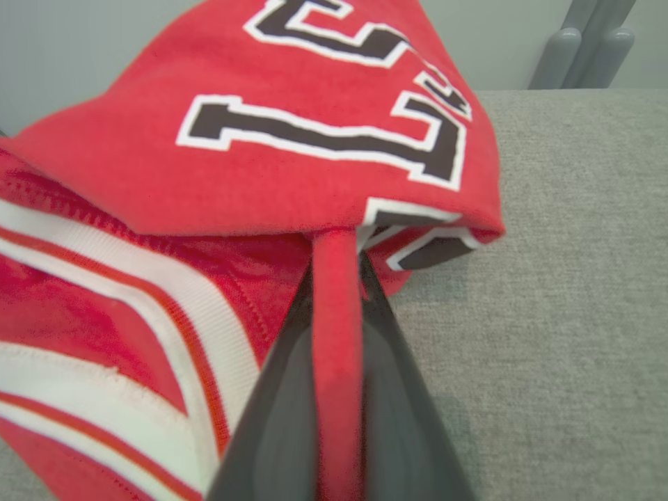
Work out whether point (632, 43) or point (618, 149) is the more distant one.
Point (632, 43)
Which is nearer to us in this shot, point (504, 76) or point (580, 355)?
Point (580, 355)
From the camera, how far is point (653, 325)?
10.9 centimeters
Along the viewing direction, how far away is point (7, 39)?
46.9 centimeters
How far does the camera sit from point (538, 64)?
42.7 centimeters
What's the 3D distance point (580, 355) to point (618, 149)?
10.1 centimeters
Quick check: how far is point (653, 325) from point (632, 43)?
46.9 centimeters
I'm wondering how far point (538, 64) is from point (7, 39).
76.6 centimeters
